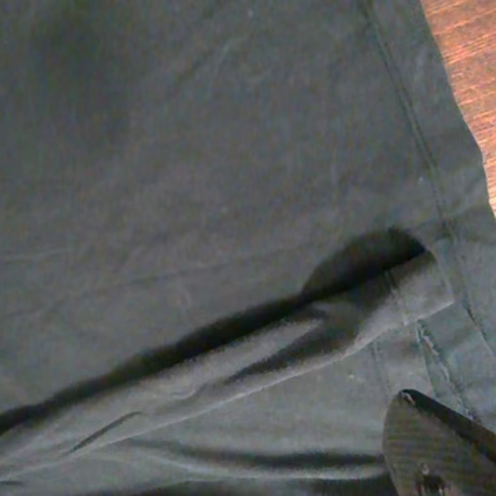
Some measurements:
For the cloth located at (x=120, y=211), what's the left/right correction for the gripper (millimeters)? About 38 millimeters left.
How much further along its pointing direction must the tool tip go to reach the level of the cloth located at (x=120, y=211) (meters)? Roughly 0.169 meters.
